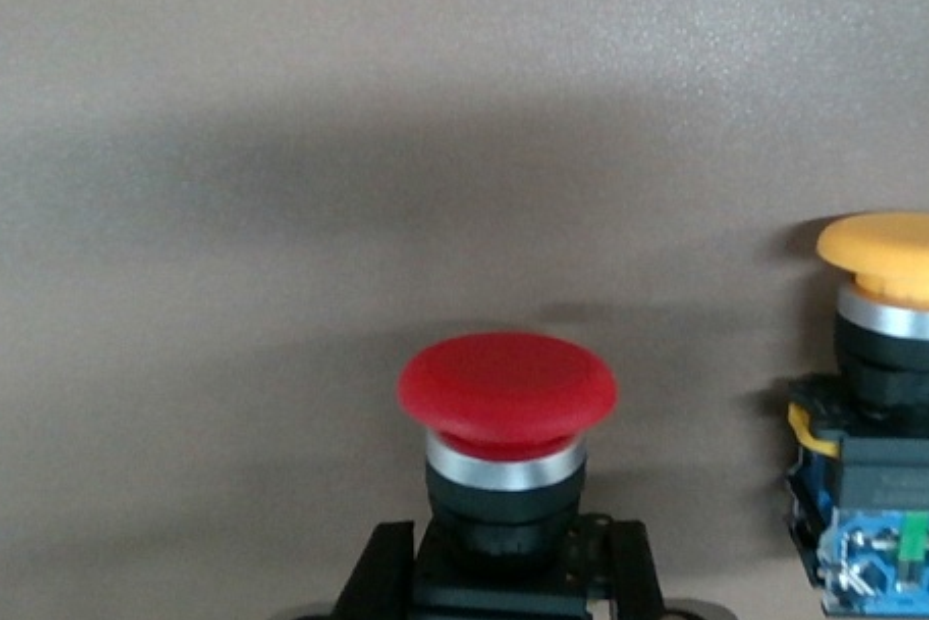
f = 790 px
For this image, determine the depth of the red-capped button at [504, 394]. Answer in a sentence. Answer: The depth of the red-capped button at [504, 394] is 5.3 in.
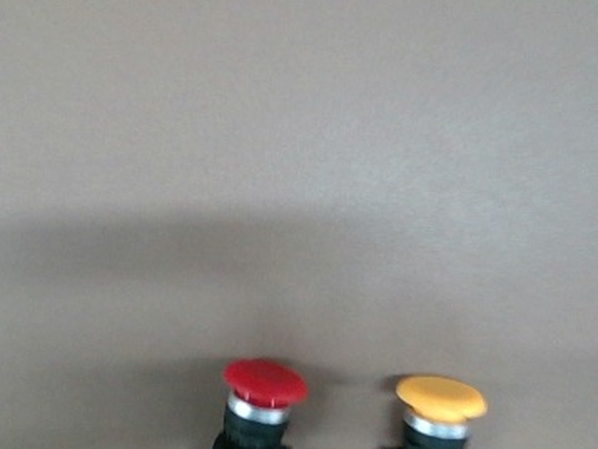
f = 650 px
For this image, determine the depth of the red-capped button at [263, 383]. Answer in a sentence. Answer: The depth of the red-capped button at [263, 383] is 11.1 in.
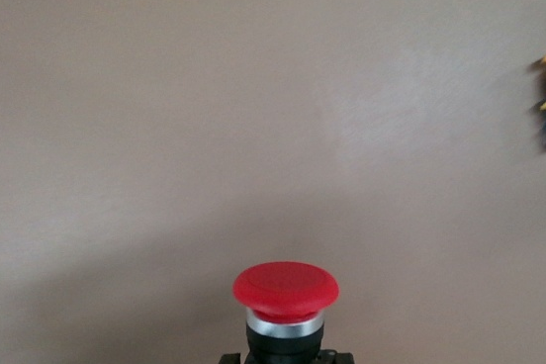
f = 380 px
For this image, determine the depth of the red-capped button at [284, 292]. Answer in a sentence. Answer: The depth of the red-capped button at [284, 292] is 5.4 in.
